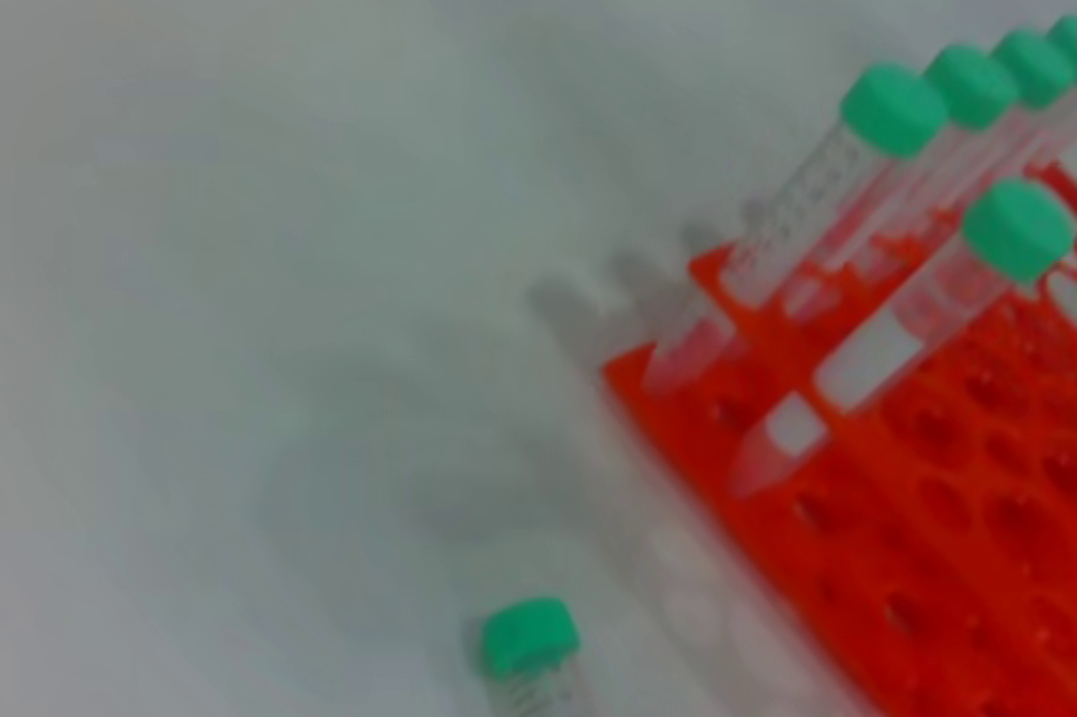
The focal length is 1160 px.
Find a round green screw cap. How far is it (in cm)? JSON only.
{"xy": [1014, 227], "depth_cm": 23.1}
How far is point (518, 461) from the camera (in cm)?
28.6
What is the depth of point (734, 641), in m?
0.28
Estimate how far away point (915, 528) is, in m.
0.26
